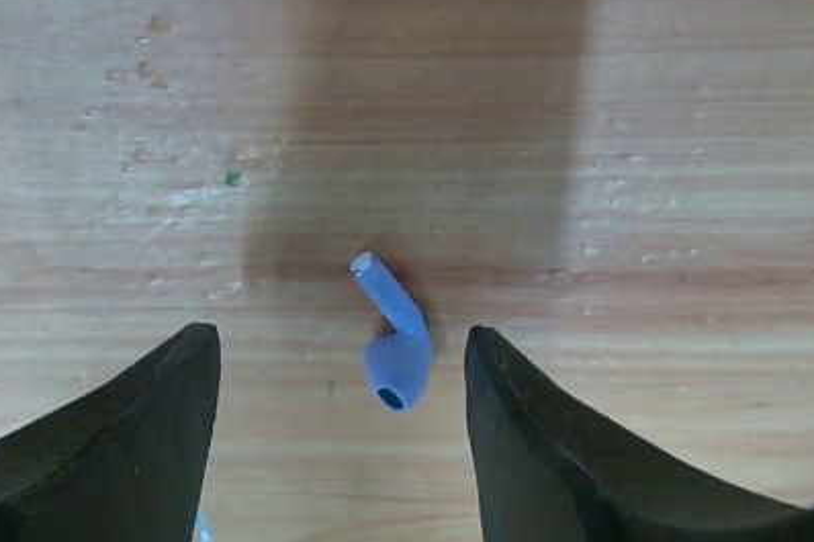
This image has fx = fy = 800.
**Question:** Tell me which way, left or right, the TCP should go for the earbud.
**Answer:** right

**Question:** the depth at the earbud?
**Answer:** 16.4cm

